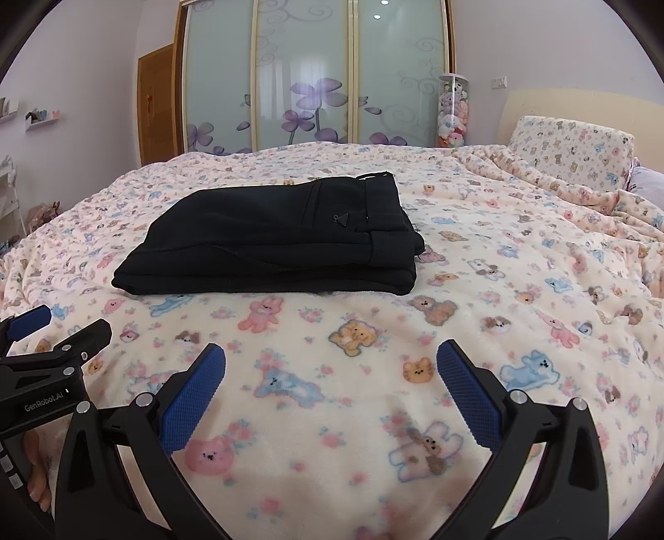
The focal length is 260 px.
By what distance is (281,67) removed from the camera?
1616mm

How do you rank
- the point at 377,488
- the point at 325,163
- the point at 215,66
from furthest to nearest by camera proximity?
the point at 215,66 → the point at 325,163 → the point at 377,488

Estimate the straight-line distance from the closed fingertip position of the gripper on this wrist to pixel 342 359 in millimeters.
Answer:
38

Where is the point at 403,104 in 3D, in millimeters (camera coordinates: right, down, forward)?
(592, -1405, 1787)

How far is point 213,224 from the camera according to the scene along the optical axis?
0.897 feet

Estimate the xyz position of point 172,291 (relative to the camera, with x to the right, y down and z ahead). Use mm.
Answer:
(-161, 21, 217)

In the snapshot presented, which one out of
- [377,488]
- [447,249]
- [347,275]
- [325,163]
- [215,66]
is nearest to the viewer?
[377,488]

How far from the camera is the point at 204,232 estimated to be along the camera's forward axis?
0.27 m

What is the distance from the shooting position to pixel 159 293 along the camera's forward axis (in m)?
0.22

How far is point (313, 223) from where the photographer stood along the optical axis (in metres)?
0.28

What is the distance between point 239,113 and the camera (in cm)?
182.4

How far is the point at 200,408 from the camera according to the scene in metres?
0.08

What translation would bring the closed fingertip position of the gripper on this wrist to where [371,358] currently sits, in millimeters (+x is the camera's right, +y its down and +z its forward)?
(24, 21, 32)

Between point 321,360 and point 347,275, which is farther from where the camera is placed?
point 347,275

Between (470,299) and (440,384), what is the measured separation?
0.09m

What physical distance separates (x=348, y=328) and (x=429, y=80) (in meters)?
2.36

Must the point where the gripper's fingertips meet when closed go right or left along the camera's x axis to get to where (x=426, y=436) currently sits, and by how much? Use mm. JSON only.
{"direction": "right", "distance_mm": 47}

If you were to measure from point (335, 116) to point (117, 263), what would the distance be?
2.08 meters

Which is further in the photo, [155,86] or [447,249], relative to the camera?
[155,86]

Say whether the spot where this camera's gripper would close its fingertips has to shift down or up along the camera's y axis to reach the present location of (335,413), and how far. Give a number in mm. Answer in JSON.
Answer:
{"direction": "down", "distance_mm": 39}

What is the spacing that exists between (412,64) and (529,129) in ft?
4.67

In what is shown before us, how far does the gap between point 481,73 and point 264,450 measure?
7.252 ft

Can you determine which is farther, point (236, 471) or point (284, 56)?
point (284, 56)

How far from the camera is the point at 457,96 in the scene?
1.47 metres

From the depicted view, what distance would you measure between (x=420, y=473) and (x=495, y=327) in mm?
124

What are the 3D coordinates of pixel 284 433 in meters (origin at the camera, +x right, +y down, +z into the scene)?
(-0.024, 0.081, 0.107)

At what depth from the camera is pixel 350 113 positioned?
1850 millimetres
